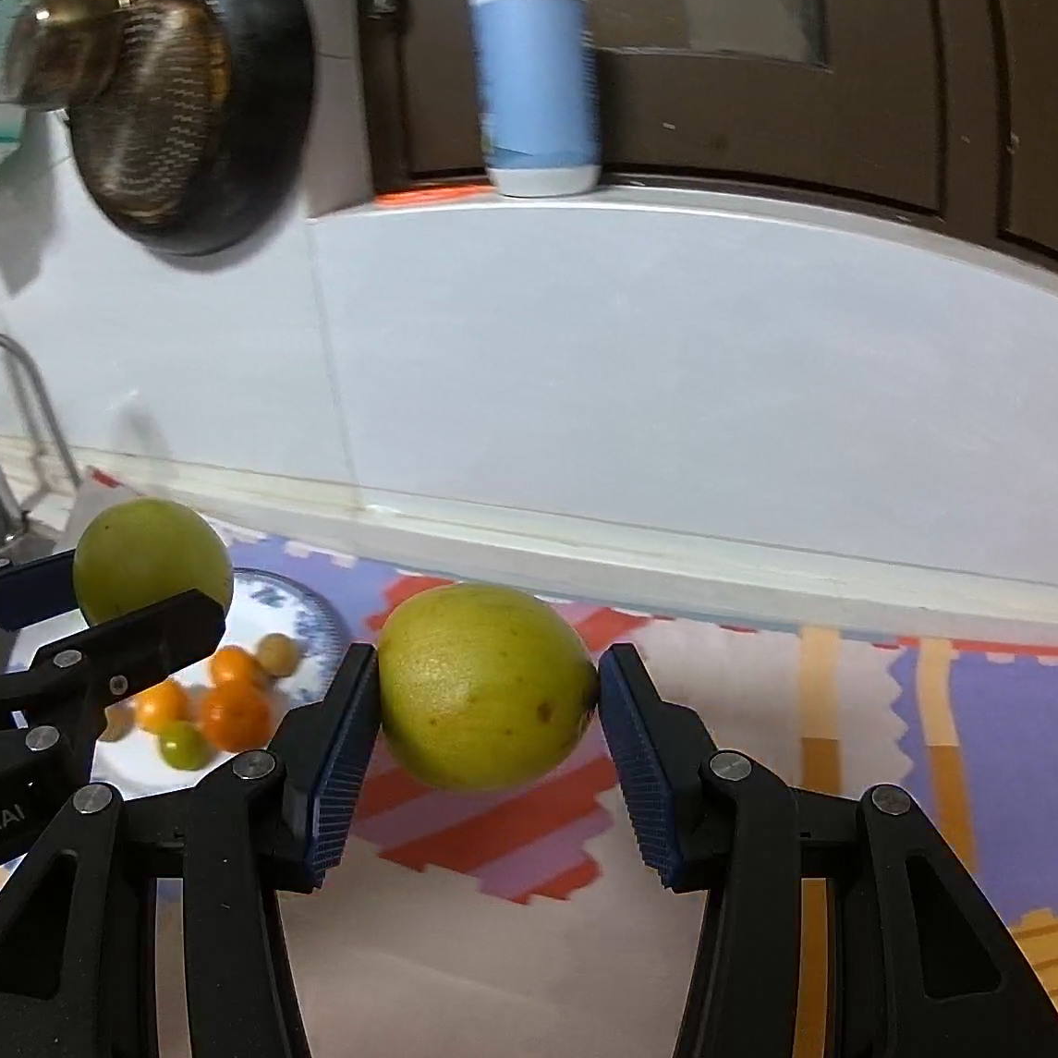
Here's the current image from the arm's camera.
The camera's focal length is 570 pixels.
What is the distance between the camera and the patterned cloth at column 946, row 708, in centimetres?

25.1

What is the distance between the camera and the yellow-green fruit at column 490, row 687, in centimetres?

10.4

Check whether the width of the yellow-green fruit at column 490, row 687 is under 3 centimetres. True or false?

False

